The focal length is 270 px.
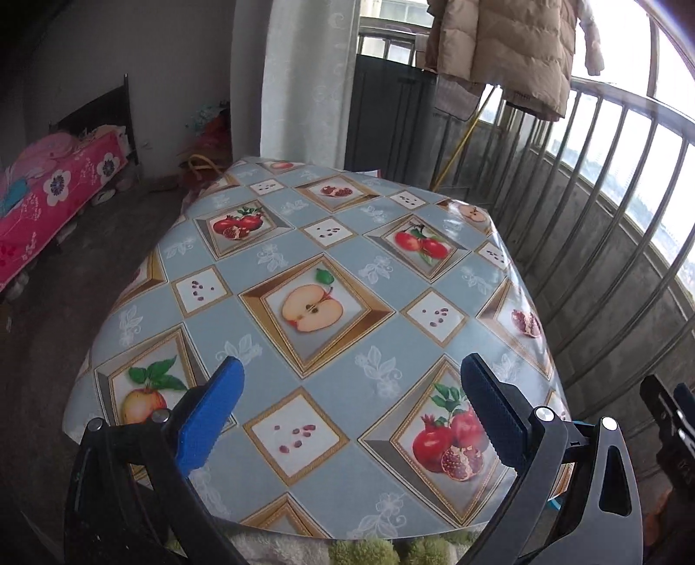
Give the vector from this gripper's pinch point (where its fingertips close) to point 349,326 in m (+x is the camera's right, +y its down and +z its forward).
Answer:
(-0.004, 0.008, 0.155)

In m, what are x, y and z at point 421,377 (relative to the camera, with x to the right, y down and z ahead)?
(0.067, 0.090, 0.250)

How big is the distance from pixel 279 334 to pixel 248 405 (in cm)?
8.4

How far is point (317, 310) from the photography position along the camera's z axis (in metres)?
0.297

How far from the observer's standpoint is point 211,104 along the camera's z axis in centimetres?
103.1

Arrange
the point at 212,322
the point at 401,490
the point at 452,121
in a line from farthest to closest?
the point at 452,121
the point at 212,322
the point at 401,490

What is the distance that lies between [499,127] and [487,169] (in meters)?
0.318

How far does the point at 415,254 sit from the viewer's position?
392 millimetres

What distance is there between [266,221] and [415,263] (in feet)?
0.806

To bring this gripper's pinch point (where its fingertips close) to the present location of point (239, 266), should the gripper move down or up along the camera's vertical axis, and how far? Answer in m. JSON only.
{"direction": "up", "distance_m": 0.061}

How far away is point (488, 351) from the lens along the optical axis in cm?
27.8

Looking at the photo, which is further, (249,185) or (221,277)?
(249,185)

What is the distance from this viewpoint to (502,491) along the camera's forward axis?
0.161 meters

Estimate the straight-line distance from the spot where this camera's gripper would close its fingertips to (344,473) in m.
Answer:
0.124

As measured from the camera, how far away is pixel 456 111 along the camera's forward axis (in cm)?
114.1

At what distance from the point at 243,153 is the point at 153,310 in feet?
3.057

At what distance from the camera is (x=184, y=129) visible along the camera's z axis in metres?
1.375

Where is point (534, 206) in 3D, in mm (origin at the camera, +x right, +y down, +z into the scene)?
(902, -398, 1065)

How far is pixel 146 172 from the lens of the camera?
1559 millimetres

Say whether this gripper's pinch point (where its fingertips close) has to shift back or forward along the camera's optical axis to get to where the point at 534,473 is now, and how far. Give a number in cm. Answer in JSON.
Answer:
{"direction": "back", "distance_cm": 8.9}

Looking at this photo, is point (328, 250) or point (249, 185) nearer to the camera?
point (328, 250)

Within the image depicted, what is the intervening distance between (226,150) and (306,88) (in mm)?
569

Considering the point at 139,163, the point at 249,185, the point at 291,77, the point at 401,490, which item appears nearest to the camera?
the point at 401,490

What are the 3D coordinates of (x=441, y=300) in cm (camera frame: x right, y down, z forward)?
(11.3, 1.7, 32.9)

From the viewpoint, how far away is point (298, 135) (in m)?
0.861

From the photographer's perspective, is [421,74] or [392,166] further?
[392,166]

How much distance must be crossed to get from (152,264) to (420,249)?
0.406 meters
